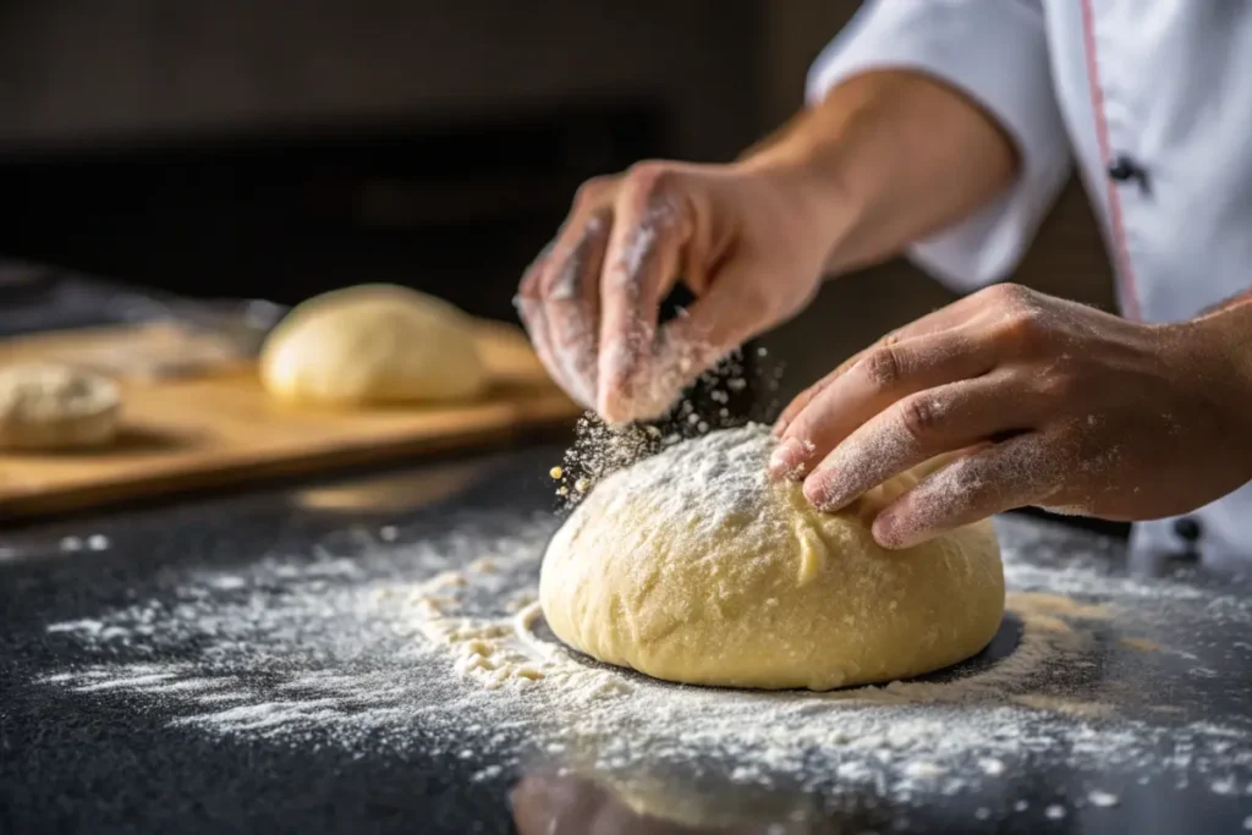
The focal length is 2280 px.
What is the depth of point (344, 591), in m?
1.073
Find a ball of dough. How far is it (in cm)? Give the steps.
Location: (762, 576)
Edges: (548, 550), (1001, 610)
Size in pixels = √((1001 − 548)² + (610 − 550)²) = 457 px
True size ≈ 18.9 cm
Distance = focal length × true size / size in pixels = 2280 × 18.9 / 457 = 94.3 cm
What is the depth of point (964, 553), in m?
0.961
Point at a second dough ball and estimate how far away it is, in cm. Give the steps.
Location: (373, 350)
Edges: (261, 355), (476, 350)
Size in pixels = √((476 − 261)² + (355 − 350)²) = 215 px
True size ≈ 13.4 cm
Distance = focal length × true size / size in pixels = 2280 × 13.4 / 215 = 142.1 cm
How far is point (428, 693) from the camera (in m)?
0.935
